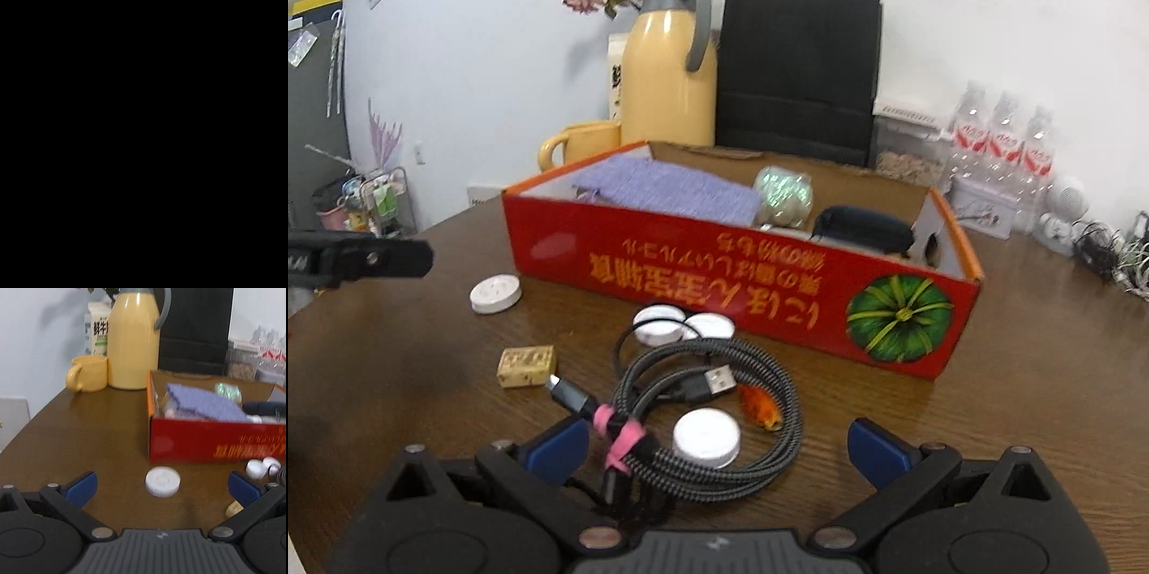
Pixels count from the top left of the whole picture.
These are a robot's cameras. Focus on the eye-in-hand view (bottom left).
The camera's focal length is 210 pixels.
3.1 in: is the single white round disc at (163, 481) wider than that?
no
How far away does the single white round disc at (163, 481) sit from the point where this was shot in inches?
9.3 in
